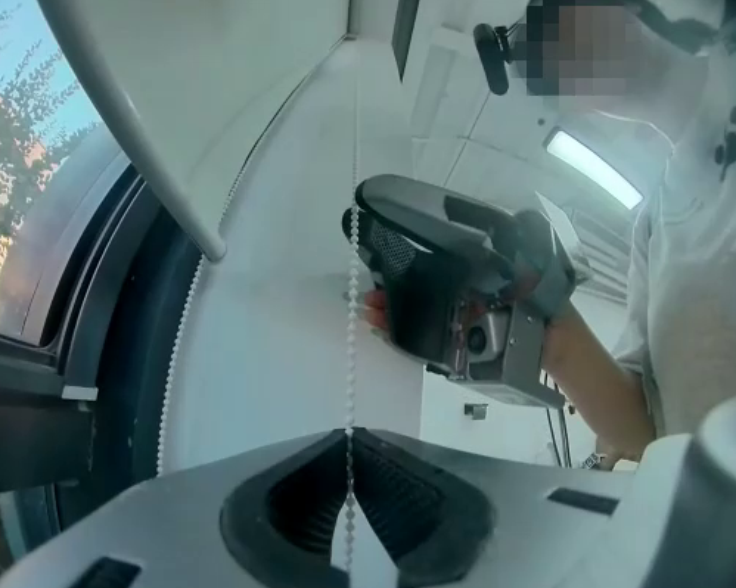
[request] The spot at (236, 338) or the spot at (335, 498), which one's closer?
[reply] spot at (335, 498)
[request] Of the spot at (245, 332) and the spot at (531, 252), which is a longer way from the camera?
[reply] spot at (245, 332)
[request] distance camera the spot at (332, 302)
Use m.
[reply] 0.195
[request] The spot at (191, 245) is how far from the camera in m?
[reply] 0.177
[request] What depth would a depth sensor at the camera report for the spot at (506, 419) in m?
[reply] 1.566
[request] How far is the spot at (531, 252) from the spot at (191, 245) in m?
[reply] 0.273
